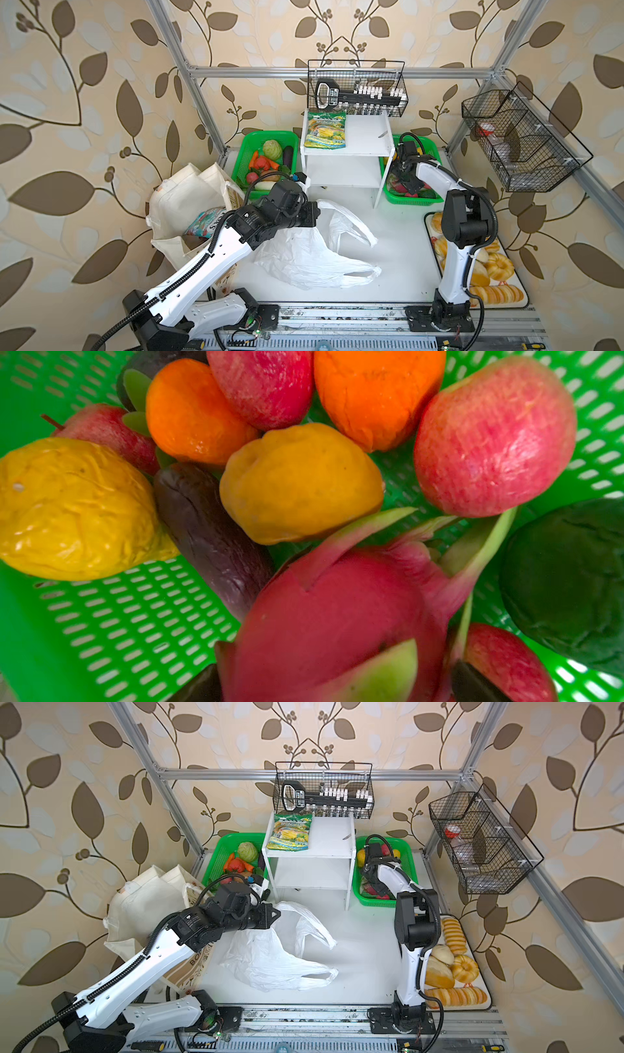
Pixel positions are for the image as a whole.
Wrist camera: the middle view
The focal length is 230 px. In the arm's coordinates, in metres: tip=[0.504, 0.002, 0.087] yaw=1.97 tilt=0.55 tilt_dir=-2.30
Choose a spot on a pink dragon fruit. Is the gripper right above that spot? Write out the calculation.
Pink dragon fruit: pixel (322, 629)
Spot straight below the gripper: (336, 675)
Offset right in the picture ≈ 0.000 m
Offset up in the picture ≈ 0.023 m
Picture right, in the arm's axes = (cos(yaw), sin(yaw)) = (cos(1.97), sin(1.97)) = (-0.389, 0.921)
Picture up, in the arm's axes = (-sin(yaw), cos(yaw)) = (-0.921, -0.389)
Move = offset right · picture right + offset up · picture up = 0.000 · (-0.389, 0.921) + 0.023 · (-0.921, -0.389) = (-0.021, -0.009) m
New position = tip + move = (0.504, 0.002) + (-0.021, -0.009) = (0.483, -0.007) m
Length of the move = √((-0.021)² + (-0.009)²) = 0.023 m
Lined up (within 0.02 m)? 0.023 ≥ 0.02, so no
